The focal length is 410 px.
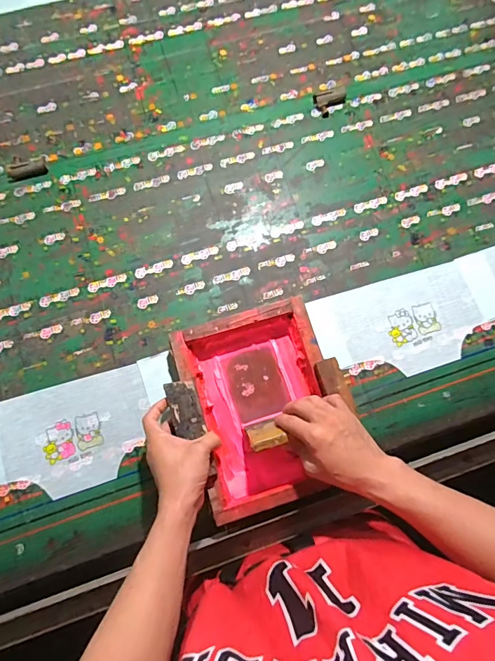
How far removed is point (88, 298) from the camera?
64.4 centimetres

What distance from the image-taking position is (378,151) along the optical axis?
724mm

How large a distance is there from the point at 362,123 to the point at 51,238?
1.889 ft

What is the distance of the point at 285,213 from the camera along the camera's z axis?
0.687 metres

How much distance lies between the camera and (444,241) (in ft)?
2.238

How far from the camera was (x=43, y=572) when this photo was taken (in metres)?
0.551

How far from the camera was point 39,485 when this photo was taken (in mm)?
569

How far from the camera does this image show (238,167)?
711mm

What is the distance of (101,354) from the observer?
621 millimetres

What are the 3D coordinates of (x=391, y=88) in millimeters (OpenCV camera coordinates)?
(269, -452, 760)

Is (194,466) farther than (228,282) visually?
No

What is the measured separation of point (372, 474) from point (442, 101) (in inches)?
27.17

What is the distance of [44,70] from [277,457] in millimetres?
800

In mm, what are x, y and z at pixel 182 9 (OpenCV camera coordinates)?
(-127, -628, 798)

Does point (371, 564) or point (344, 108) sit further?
point (344, 108)

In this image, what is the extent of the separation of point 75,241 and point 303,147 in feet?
1.389

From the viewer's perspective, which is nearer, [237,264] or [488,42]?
[237,264]

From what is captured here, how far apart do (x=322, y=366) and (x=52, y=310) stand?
16.68 inches

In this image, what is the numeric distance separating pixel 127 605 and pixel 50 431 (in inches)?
11.23

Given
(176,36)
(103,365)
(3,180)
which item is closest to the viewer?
(103,365)

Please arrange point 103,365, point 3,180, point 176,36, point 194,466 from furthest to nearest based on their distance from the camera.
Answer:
point 176,36
point 3,180
point 103,365
point 194,466

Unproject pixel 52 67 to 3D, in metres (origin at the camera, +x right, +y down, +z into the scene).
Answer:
(-0.362, -0.490, 0.758)

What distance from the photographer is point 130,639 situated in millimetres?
374
